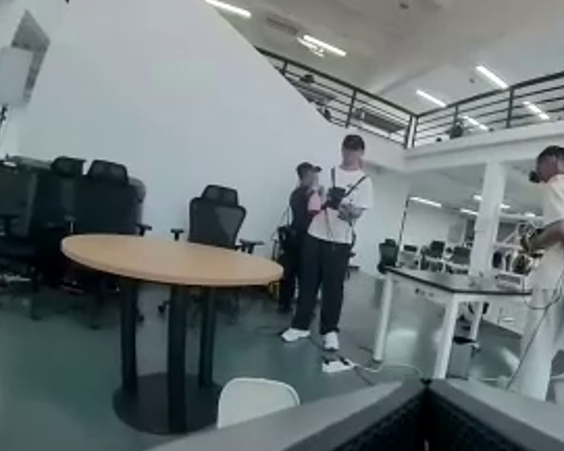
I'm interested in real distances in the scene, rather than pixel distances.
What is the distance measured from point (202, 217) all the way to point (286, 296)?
1.149 metres

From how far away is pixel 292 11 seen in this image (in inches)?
272.09

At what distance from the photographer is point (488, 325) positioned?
128.13 inches

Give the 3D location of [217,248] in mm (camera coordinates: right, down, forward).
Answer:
(-381, 132, 1973)

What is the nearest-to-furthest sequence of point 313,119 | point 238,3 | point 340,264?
point 340,264, point 313,119, point 238,3

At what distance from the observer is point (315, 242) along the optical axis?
2662 mm

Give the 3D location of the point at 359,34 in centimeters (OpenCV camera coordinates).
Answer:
(152.5, -466.7, 691.8)

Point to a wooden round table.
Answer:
(171, 262)

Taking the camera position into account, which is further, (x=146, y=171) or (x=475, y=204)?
(x=475, y=204)

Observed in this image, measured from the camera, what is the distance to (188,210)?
343.8 cm

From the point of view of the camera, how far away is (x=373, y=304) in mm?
3907

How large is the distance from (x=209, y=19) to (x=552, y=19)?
5070mm

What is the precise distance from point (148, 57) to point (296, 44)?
5552 mm

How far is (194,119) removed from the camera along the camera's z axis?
3454mm

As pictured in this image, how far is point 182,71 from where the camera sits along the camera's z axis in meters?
3.405

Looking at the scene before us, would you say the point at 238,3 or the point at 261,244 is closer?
the point at 261,244

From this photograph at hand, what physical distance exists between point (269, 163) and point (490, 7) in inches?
191.77

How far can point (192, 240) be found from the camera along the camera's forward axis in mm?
3018
